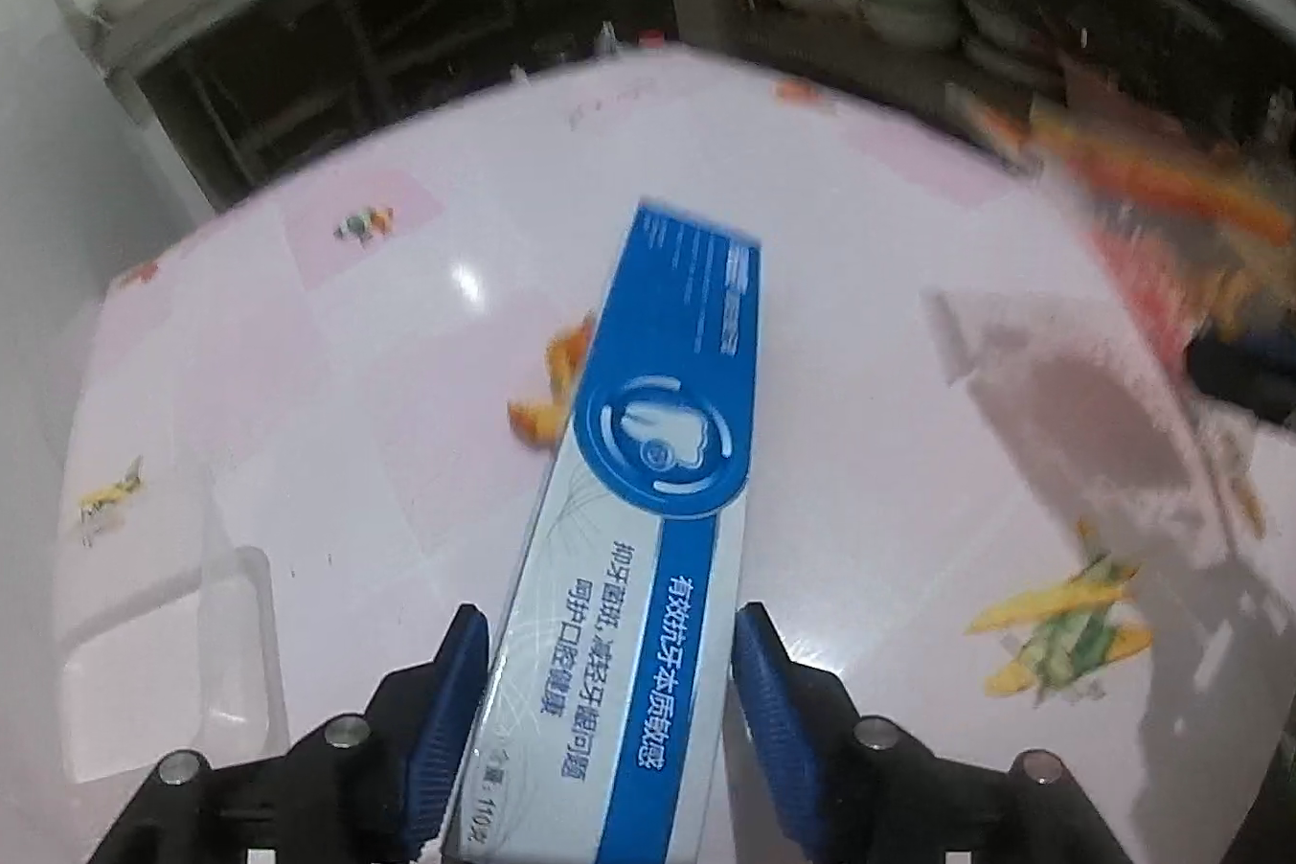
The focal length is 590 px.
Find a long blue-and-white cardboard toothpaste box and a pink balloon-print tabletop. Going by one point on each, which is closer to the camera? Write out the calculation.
Long blue-and-white cardboard toothpaste box: at (650, 543), depth ≈ 12.4 cm
Pink balloon-print tabletop: at (871, 371), depth ≈ 19.0 cm
Compare the depths: 12.4 < 19.0
Answer: long blue-and-white cardboard toothpaste box
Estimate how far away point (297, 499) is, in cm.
20.9
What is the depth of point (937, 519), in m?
0.156
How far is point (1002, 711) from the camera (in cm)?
12.2
